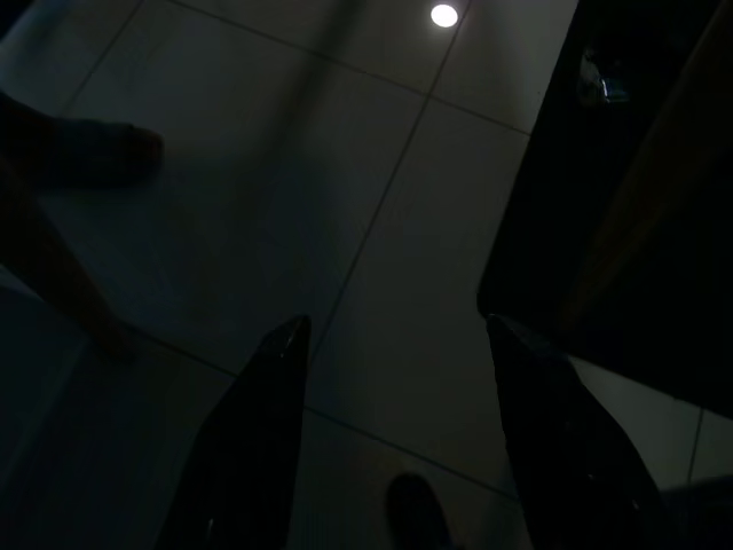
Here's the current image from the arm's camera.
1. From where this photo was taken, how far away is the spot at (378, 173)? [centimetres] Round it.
80 centimetres
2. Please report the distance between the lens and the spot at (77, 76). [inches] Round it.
33 inches
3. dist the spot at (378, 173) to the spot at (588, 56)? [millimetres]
447 millimetres
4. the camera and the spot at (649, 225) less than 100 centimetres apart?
yes
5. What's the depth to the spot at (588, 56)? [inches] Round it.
33 inches
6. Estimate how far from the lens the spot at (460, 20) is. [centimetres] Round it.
89 centimetres
